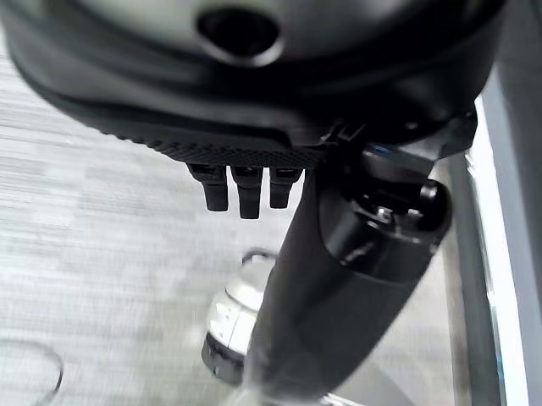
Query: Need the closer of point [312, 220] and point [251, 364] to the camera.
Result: Point [312, 220] is in front.
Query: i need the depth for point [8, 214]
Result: 54.6 cm or so.
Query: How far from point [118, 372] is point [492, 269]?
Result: Looks like 82.8 cm.
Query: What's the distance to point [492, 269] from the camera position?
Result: The camera is 57.7 cm from point [492, 269].
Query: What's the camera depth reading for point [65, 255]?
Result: Point [65, 255] sits about 54.6 cm away.
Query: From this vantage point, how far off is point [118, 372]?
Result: Around 51.7 cm.
